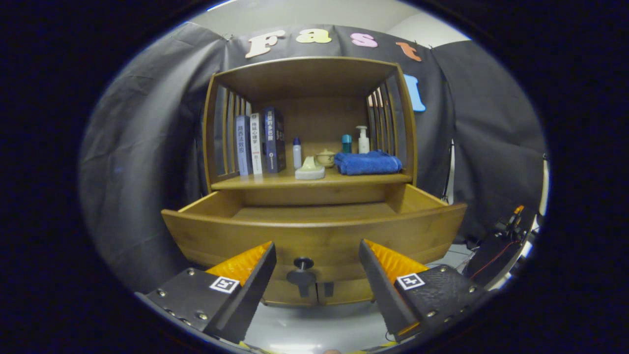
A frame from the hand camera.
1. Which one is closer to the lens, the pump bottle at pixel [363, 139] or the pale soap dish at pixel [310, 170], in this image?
The pale soap dish.
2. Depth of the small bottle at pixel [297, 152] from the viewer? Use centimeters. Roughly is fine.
60 cm.
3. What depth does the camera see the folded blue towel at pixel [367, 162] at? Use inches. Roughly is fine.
16 in.
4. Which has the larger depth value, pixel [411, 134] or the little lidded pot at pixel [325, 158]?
The little lidded pot at pixel [325, 158].
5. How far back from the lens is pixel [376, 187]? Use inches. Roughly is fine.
19 in.
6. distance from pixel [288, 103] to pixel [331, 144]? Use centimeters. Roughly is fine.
30 cm.
